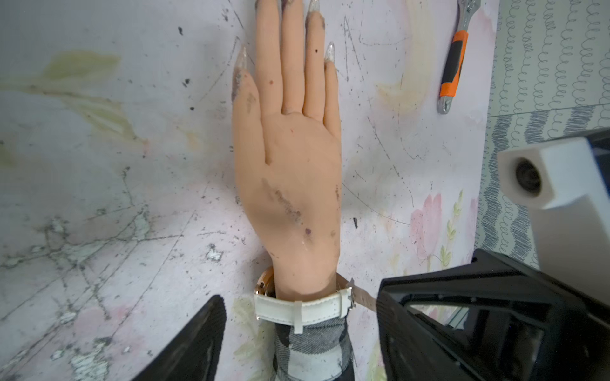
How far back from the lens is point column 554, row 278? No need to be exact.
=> ~12 cm
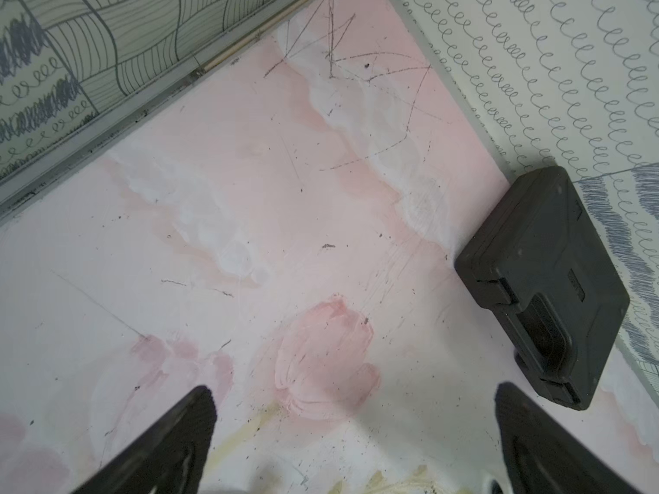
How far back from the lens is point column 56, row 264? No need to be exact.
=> ~22 cm
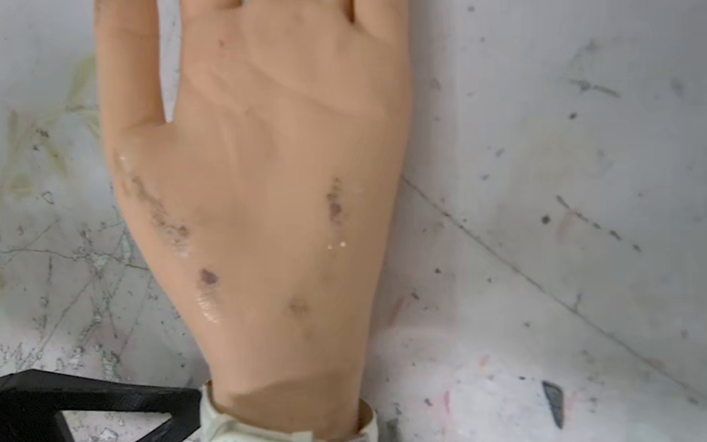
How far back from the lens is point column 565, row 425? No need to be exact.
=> ~12 cm
